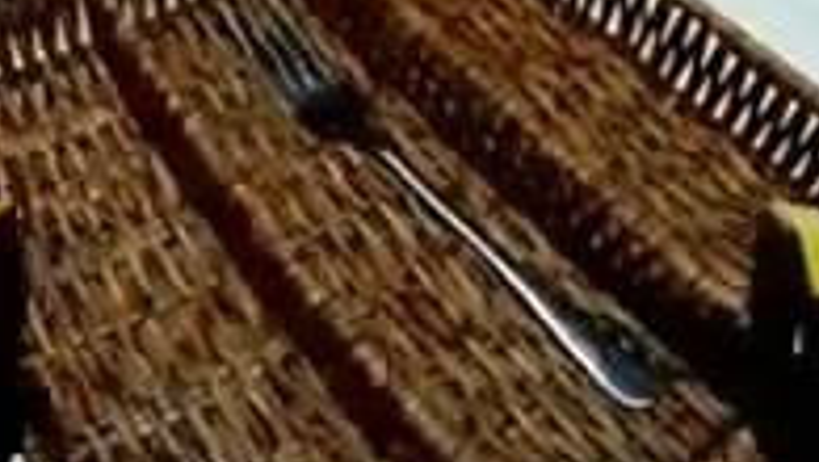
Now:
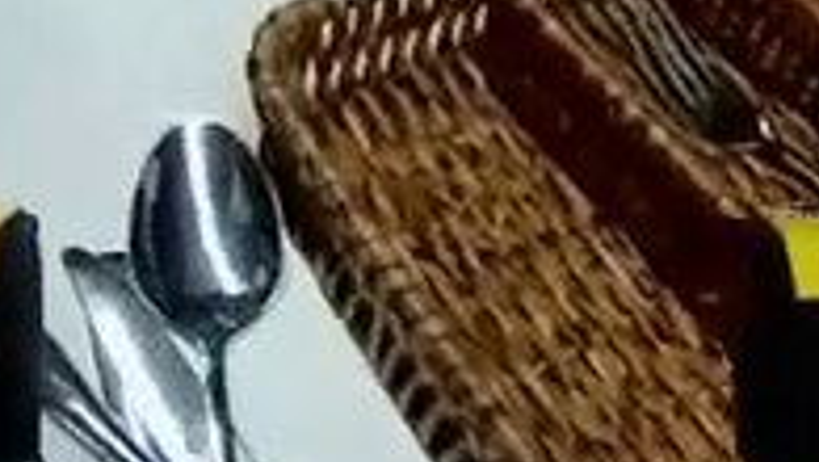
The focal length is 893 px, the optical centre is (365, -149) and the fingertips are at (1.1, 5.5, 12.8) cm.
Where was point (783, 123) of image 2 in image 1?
[392, 112]
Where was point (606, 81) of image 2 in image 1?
[158, 76]
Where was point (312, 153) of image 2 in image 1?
out of view
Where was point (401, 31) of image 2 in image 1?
[21, 32]
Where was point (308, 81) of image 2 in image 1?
out of view
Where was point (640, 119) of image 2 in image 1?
[183, 110]
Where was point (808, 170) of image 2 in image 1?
[403, 158]
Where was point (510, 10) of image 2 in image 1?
[101, 11]
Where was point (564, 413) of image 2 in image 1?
[123, 372]
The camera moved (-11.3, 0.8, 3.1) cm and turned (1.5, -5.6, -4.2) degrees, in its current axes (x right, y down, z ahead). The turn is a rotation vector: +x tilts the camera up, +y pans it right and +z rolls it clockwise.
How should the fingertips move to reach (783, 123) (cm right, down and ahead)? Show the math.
In image 1: (392, 112)
Lens distortion: too large to triangulate
Depth by eye ≈ 27.5 cm
Right of the camera ≈ 14.5 cm
Down from the camera ≈ 9.5 cm
Offset = (right, down, depth) − fingertips = (14.5, 9.5, 27.5) − (1.1, 5.5, 12.8) = (13.4, 4.0, 14.7) cm
Is that point where the fingertips would close? no
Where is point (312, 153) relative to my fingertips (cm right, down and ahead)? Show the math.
In image 1: out of view, so can't triangulate
Depth by eye ≈ 21.6 cm
Right of the camera ≈ -1.3 cm
Down from the camera ≈ 7.6 cm
Offset = (right, down, depth) − fingertips = (-1.3, 7.6, 21.6) − (1.1, 5.5, 12.8) = (-2.4, 2.1, 8.8) cm
Is that point where the fingertips would close? no
